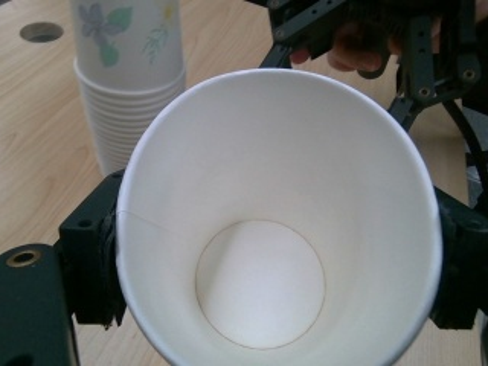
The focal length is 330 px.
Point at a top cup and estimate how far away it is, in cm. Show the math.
Location: (127, 29)
Edge pixels: (77, 45), (180, 45)
Size in the image = 180 - 77 = 103 px
True size ≈ 6.0 cm
Depth = focal length × true size / size in the image = 330 × 6.0 / 103 = 19.2 cm
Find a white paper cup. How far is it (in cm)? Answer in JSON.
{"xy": [278, 261], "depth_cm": 12.0}
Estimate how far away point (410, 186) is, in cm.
7.1
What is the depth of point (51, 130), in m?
0.308
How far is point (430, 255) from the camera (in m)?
0.066
